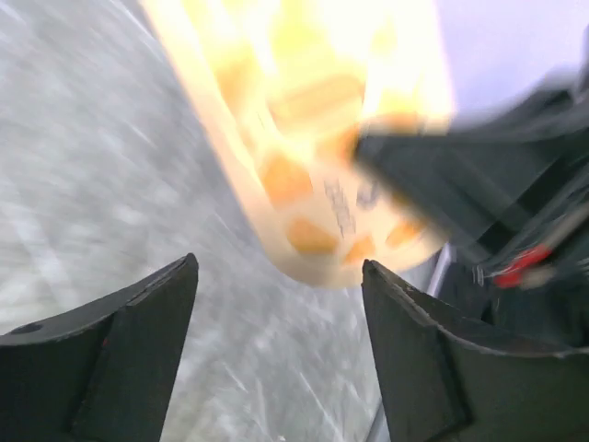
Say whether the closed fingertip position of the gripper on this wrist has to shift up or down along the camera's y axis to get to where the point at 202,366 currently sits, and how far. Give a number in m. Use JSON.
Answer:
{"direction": "down", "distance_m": 0.101}

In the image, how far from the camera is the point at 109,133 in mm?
339

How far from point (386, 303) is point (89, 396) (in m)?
0.082

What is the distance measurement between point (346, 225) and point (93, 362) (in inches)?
4.63

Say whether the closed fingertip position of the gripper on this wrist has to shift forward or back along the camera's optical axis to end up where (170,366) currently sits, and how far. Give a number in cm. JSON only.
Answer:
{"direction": "back", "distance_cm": 2.9}

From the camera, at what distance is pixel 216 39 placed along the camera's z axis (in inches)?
5.49

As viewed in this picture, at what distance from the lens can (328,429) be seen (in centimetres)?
31.9

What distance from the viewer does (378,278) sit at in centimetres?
12.4

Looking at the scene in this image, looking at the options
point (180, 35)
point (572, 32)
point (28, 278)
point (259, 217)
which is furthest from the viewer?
point (572, 32)

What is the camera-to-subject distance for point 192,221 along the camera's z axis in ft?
1.114

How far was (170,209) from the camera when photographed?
1.100ft

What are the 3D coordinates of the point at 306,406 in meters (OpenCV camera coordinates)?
(0.011, 0.163, 0.319)

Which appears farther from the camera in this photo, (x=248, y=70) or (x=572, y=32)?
(x=572, y=32)

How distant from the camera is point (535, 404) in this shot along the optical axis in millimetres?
49

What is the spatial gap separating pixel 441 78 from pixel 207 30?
96 mm

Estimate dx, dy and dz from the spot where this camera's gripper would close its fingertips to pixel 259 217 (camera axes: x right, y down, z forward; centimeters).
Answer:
(-1.0, -2.0, 1.6)

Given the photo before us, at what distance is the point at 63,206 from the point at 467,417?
329 millimetres

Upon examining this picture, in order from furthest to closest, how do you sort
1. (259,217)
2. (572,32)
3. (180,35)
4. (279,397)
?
(572,32) > (279,397) > (259,217) > (180,35)

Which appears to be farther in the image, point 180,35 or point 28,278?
point 28,278

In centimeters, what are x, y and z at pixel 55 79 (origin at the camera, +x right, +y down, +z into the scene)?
(-22.5, -13.6, 33.7)

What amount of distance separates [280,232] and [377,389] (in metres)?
0.260

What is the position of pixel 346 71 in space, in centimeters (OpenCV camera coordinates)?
(2.2, -6.1, 14.5)

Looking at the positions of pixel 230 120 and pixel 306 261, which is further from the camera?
pixel 306 261

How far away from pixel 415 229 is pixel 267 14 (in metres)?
0.113

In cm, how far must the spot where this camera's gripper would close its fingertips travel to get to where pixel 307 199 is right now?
3.3

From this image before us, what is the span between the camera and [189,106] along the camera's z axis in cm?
38.5

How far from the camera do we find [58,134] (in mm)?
319
